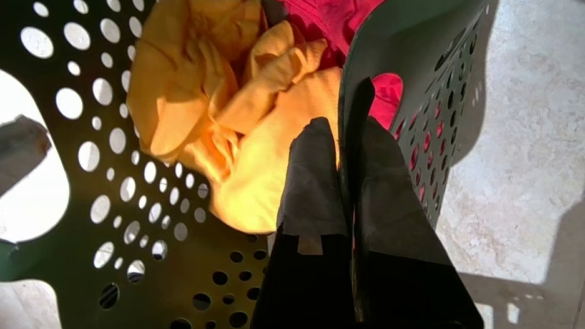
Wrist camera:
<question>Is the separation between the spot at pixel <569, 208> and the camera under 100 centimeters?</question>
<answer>yep</answer>
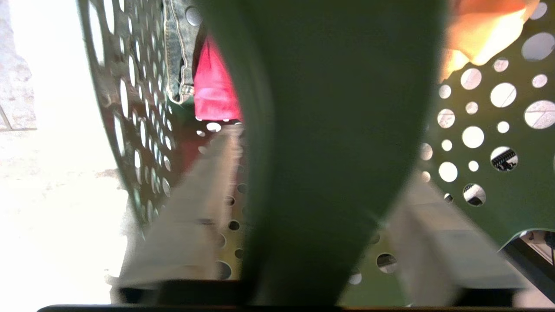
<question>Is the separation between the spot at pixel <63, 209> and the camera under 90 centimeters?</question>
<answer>yep</answer>
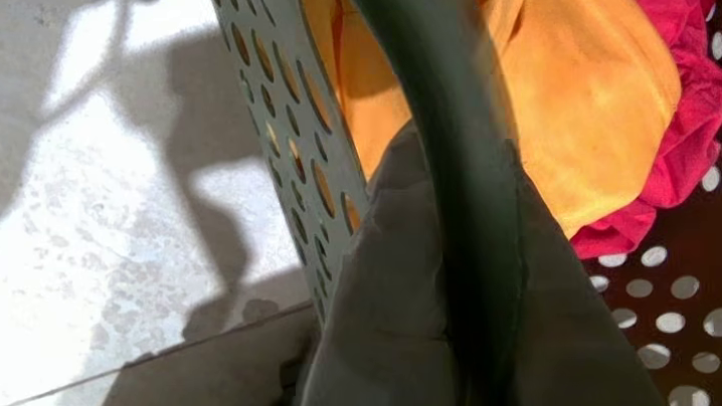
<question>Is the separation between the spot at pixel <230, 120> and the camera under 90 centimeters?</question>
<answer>yep</answer>
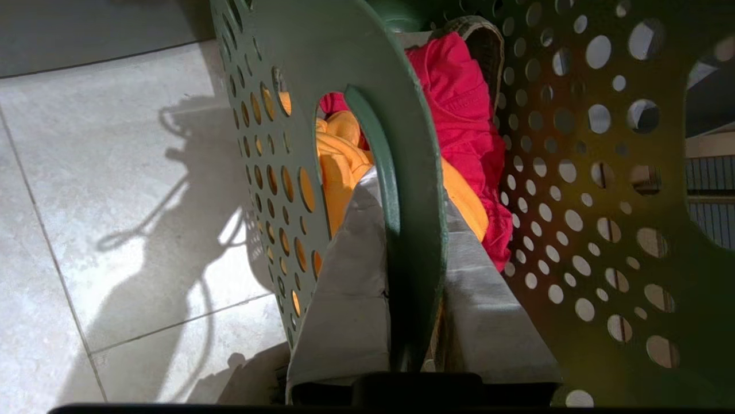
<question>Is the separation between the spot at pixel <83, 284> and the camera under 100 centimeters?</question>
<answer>yep</answer>
